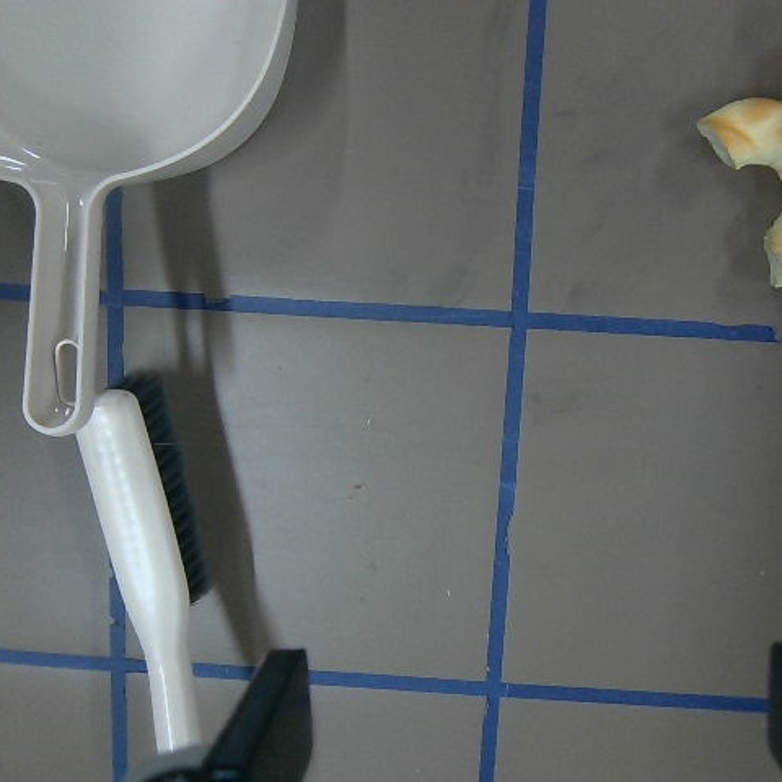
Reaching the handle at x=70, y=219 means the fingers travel 223 millimetres to the left, 123 millimetres up and 237 millimetres forward.
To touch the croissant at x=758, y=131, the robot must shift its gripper 135 millimetres to the right, 173 millimetres up and 267 millimetres forward.
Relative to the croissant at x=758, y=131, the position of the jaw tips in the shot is lower.
